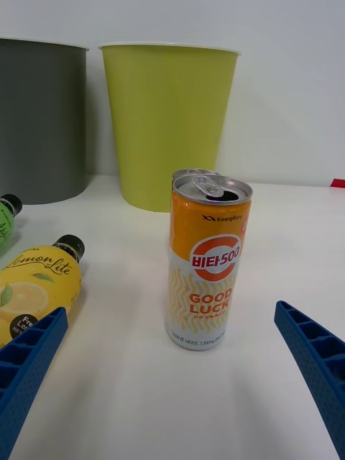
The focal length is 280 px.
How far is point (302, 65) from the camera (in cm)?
49.6
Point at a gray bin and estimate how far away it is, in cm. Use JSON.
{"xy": [42, 99], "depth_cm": 38.7}
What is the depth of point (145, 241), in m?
0.375
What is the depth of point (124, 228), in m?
0.403
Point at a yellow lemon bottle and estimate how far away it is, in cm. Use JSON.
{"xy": [35, 283], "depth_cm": 20.3}
